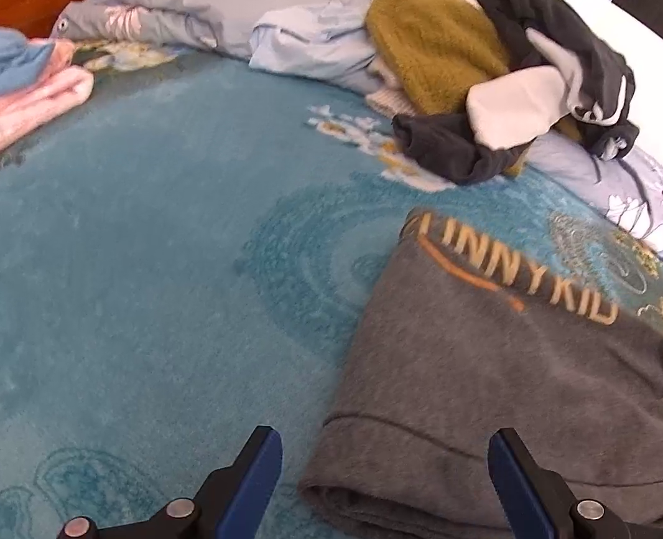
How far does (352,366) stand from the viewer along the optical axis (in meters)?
0.152

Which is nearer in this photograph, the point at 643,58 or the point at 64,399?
the point at 64,399

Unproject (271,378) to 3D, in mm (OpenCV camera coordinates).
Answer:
(-29, 50, 171)

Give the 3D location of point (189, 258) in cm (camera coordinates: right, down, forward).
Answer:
(-8.5, -0.9, 21.7)

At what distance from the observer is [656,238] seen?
0.407 m

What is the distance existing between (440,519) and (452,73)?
0.481 meters

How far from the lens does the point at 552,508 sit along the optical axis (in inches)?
2.38

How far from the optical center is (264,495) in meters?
0.086

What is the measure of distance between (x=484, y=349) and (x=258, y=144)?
0.269 meters

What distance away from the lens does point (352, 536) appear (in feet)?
0.407

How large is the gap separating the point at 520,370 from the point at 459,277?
5.9 centimetres

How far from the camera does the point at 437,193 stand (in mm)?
343

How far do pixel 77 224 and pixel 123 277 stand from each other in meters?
0.069

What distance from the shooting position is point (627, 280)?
13.15 inches

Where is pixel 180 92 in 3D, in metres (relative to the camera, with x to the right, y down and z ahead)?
(-0.184, -0.217, 0.400)

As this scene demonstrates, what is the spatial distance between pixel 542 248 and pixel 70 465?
385mm

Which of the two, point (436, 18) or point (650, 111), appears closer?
point (436, 18)

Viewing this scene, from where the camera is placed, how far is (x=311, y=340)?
190 mm

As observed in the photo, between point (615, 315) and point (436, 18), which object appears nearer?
point (615, 315)

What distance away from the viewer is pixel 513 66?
0.445 meters

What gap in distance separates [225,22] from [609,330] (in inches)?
24.30

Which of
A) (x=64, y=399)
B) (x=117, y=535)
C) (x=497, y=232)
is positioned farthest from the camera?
(x=497, y=232)

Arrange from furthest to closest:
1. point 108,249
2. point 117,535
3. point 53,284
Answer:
point 108,249
point 53,284
point 117,535
